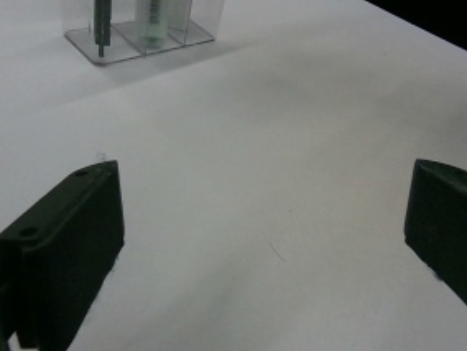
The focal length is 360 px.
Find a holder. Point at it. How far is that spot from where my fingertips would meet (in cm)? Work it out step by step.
Where the fingertips would meet: at (269, 173), depth ≈ 11.2 cm
Holder: at (140, 0), depth ≈ 25.7 cm
Forward = object depth − fingertip depth = 25.7 − 11.2 = 14.5 cm
Right of the fingertips ≈ -7.9 cm
Down from the fingertips ≈ -11.7 cm
Total distance = √(forward² + right² + down²) = √(14.5² + (-7.9)² + (-11.7)²) = 20.2 cm
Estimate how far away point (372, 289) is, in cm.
18.2
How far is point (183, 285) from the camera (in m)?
0.160
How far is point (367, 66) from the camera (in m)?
0.387
